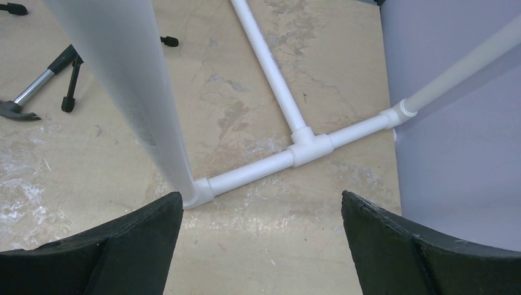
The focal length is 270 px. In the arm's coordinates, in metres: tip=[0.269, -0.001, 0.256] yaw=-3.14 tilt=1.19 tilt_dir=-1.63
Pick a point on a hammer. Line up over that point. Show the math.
Hammer: pixel (10, 107)
Where the gripper would land: (234, 232)
Error right in the picture ≈ -0.308 m
Error up in the picture ≈ 0.151 m
Picture right, in the arm's axes = (cos(yaw), sin(yaw)) = (cos(-3.14), sin(-3.14)) = (-1.000, -0.002)
Picture up, in the arm's axes = (-sin(yaw), cos(yaw)) = (0.002, -1.000)
Move = error right × picture right + error up × picture up = -0.308 × (-1.000, -0.002) + 0.151 × (0.002, -1.000) = (0.308, -0.150) m
Target = tip + move = (0.269, -0.001) + (0.308, -0.150) = (0.577, -0.151) m
Distance to move = √(0.308² + (-0.150)²) = 0.343 m
Lined up before the move (within 0.02 m)? 0.343 ≥ 0.02, so no
